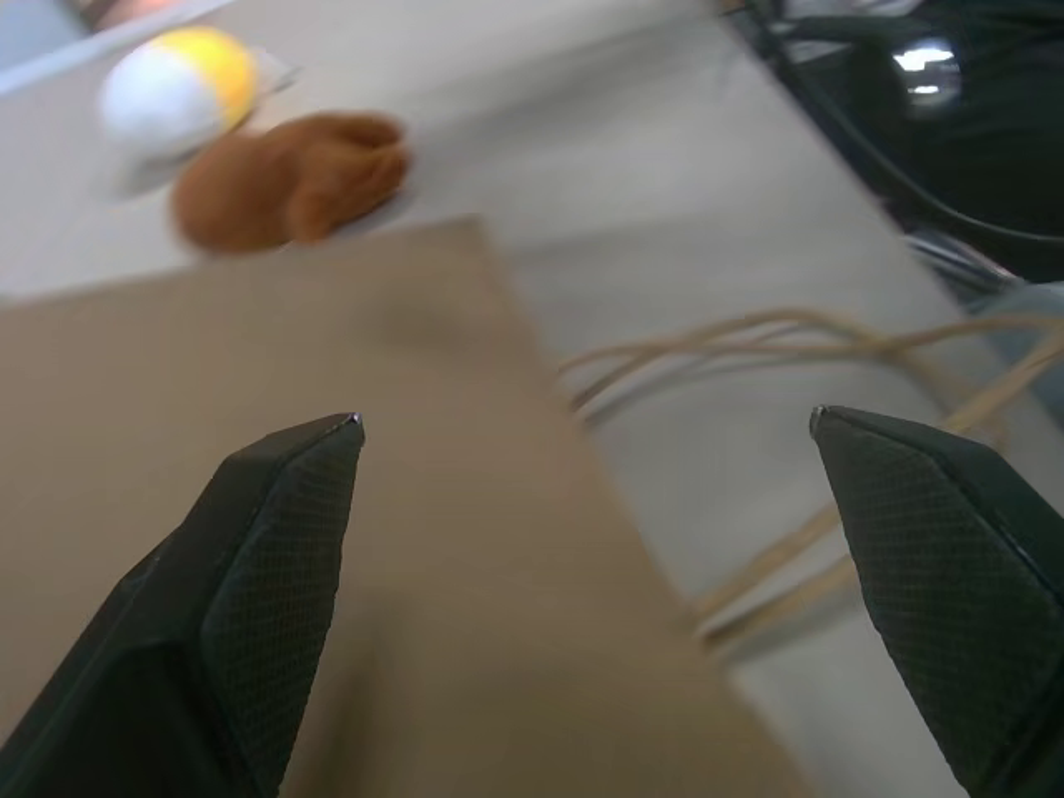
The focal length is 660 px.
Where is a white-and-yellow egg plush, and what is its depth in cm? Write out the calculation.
Location: (183, 90)
Edges: (104, 128), (251, 55)
Span in pixels = √((251 − 104)² + (128 − 55)²) = 164 px
Real span ≈ 9.5 cm
Depth = focal length × real span ÷ span in pixels = 660 × 9.5 ÷ 164 = 38.2 cm
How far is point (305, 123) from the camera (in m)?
0.28
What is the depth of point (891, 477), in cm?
8.1
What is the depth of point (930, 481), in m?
0.07
